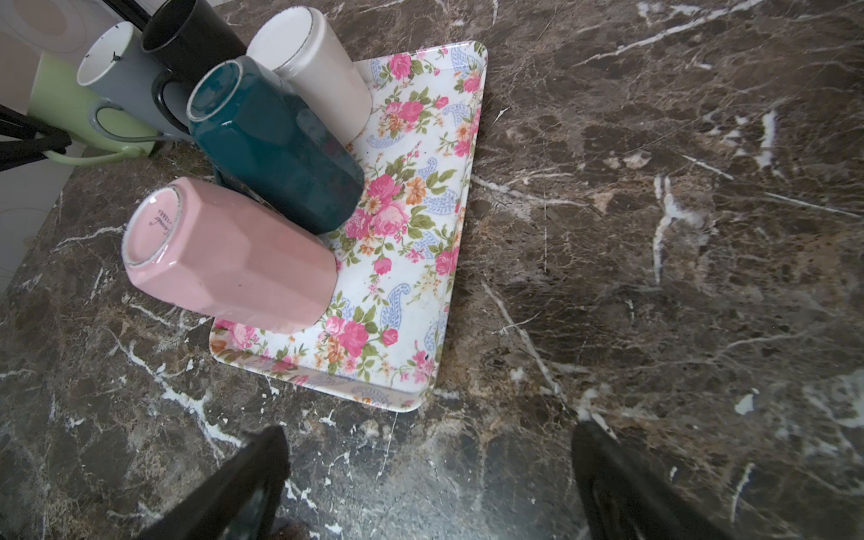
Operator: Is the claim 'the teal mug near <265, 139> is nearer the camera than the black mug near <187, 36>' false?
Options: yes | no
Robot: no
Operator: A robot reported the pink mug near <217, 255> as the more distant object compared with the black mug near <187, 36>. Was that report accurate?
Options: no | yes
Robot: no
Operator: Cropping in from just one edge, from which edge, bottom or top, would the pink mug near <217, 255> survive longer than the black mug near <187, 36>?
Options: top | bottom
Robot: top
